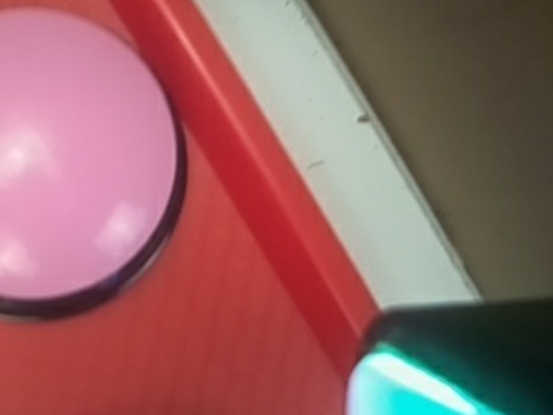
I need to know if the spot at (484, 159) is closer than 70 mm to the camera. Nope.
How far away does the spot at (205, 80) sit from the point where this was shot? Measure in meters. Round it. 0.16 m.
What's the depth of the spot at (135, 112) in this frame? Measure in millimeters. I'd estimate 135 mm.
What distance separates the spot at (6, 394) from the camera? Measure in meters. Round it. Its depth is about 0.15 m.
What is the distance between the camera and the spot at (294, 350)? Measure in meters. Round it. Maybe 0.19 m.
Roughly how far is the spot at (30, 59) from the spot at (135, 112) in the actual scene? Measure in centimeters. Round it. Close to 3 cm.
